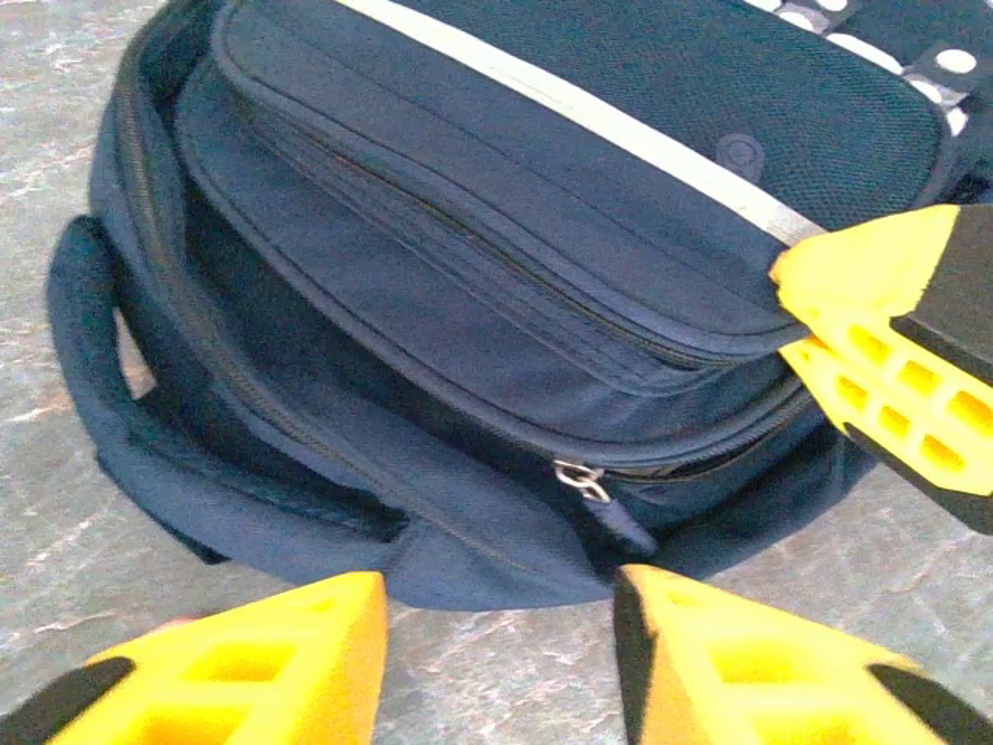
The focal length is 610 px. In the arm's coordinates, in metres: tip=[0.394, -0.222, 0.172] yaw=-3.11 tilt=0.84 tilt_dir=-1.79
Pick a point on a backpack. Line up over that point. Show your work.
Backpack: pixel (467, 311)
Where the gripper would land: (410, 599)
Error right in the picture ≈ 0.009 m
Error up in the picture ≈ 0.081 m
Picture right, in the arm's axes = (cos(yaw), sin(yaw)) = (cos(-3.11), sin(-3.11)) = (-1.000, -0.032)
Picture up, in the arm's axes = (-sin(yaw), cos(yaw)) = (0.032, -1.000)
Move = error right * picture right + error up * picture up = 0.009 * (-1.000, -0.032) + 0.081 * (0.032, -1.000) = (-0.006, -0.081) m
Target = tip + move = (0.394, -0.222) + (-0.006, -0.081) = (0.388, -0.303) m
Length of the move = sqrt((-0.006)^2 + (-0.081)^2) = 0.081 m
Lined up before the move (within 0.02 m)? 0.081 >= 0.02, so no
